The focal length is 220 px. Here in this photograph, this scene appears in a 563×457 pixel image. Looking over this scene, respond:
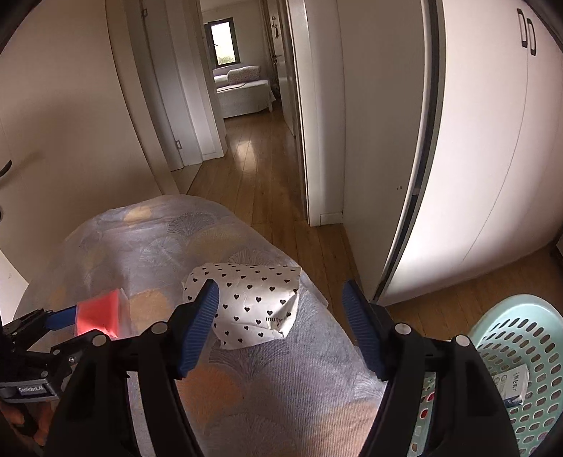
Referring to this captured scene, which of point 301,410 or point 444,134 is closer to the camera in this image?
point 301,410

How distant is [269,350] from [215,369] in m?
0.039

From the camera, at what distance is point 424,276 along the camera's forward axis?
2.176 ft

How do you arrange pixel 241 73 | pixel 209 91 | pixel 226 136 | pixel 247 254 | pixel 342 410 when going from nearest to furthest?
pixel 342 410 → pixel 247 254 → pixel 209 91 → pixel 226 136 → pixel 241 73

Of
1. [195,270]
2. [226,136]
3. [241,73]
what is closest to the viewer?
[195,270]

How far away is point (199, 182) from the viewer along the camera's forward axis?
185.3 cm

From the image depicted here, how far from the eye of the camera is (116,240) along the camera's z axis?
8.76 inches

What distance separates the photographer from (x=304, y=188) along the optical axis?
3.718 ft

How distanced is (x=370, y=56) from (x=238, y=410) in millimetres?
770

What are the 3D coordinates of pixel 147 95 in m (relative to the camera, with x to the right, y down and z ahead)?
(-1.263, -1.254, 1.547)

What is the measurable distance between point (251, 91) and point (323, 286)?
3192 mm

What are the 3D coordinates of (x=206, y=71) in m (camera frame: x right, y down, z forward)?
(-0.714, -1.495, 1.657)

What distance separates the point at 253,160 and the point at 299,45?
56.08 inches

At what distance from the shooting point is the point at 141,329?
0.143 metres

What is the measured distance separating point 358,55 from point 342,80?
19.0cm

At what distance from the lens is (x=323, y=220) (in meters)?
1.236

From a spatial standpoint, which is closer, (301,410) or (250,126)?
(301,410)

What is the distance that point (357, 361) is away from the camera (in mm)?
116

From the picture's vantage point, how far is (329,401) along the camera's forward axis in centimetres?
9.7

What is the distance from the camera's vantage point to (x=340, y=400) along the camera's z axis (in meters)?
0.097

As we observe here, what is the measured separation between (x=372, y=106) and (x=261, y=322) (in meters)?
0.678

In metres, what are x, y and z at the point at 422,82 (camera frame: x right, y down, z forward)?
(0.269, -0.281, 0.295)
